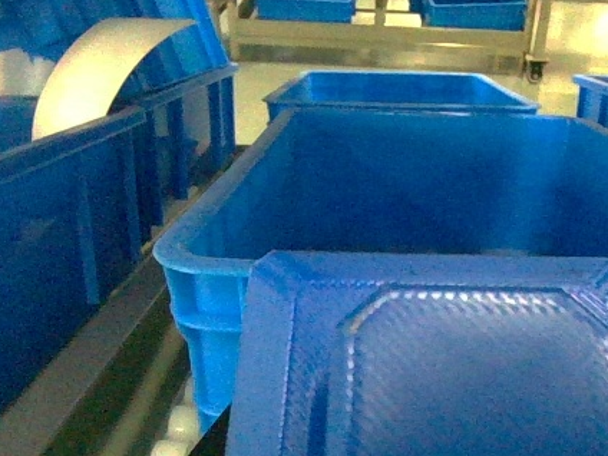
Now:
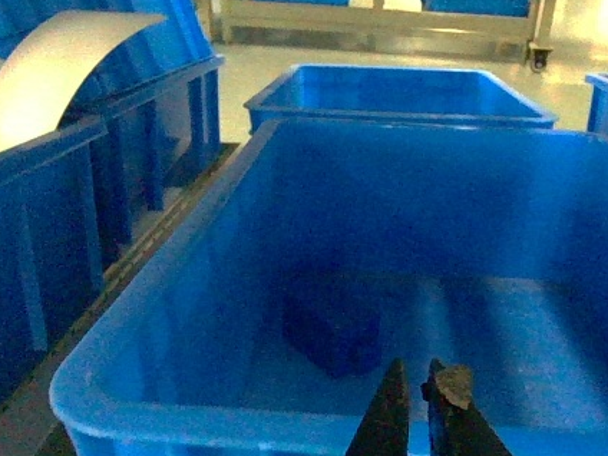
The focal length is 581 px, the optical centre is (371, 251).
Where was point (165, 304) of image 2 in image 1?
[220, 219]
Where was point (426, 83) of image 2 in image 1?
[425, 86]
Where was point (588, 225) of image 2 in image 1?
[569, 197]
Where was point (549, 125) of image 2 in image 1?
[533, 111]
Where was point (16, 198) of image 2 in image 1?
[77, 168]
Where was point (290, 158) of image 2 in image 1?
[305, 142]
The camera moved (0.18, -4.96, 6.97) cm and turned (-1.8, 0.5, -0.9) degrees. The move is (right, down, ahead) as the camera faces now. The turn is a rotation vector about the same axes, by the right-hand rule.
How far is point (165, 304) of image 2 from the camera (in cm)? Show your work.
Same point in image 1: (220, 219)
Lens distortion: small
Without the rotation = (220, 219) rotated by (1.8, -0.5, 0.9) degrees = (215, 198)
Shift in y = 198 − 304 = -106 px
Pixels from centre = 198 − 251 = -53 px
Depth = (focal length × move down − pixels from centre × move ahead) / shift = (581 × (-4.96) − (-53) × 6.97) / (-106) = (-2881.76 − (-369.41)) / (-106) = -2512.35 / (-106) = 23.7 cm
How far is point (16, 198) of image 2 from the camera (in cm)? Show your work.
Same point in image 1: (77, 168)
Lens distortion: small
Without the rotation = (77, 168) rotated by (1.8, -0.5, 0.9) degrees = (71, 144)
Shift in x = 71 − 16 = 55 px
Pixels from centre = 71 − 371 = -300 px
Depth = (focal length × move right − pixels from centre × move ahead) / shift = (581 × 0.18 − (-300) × 6.97) / 55 = (104.58 − (-2091)) / 55 = 2195.58 / 55 = 39.9 cm
